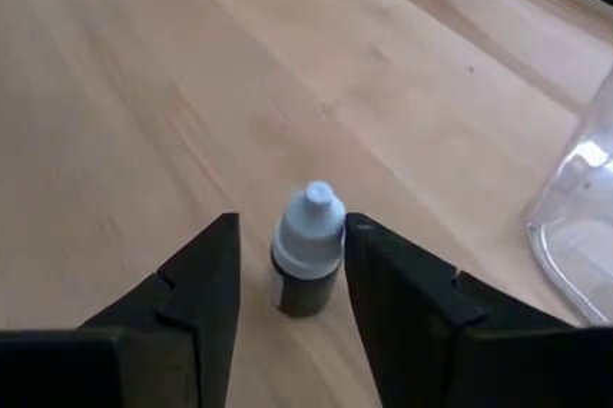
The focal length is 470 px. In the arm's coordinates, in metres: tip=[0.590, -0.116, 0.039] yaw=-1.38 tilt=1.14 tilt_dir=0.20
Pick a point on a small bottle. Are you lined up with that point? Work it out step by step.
Small bottle: at (307, 249)
Where the gripper would land, going straight down: (296, 230)
Error right in the picture ≈ 0.002 m
Error up in the picture ≈ -0.004 m
Picture right, in the arm's axes = (cos(yaw), sin(yaw)) = (cos(-1.38), sin(-1.38)) = (0.190, -0.982)
Picture up, in the arm's axes = (-sin(yaw), cos(yaw)) = (0.982, 0.190)
Move = error right × picture right + error up × picture up = 0.002 × (0.190, -0.982) + (-0.004) × (0.982, 0.190) = (-0.004, -0.003) m
New position = tip + move = (0.590, -0.116) + (-0.004, -0.003) = (0.586, -0.119) m
Length of the move = √((-0.004)² + (-0.003)²) = 0.005 m
Lined up (within 0.02 m)? 0.005 < 0.02, so yes
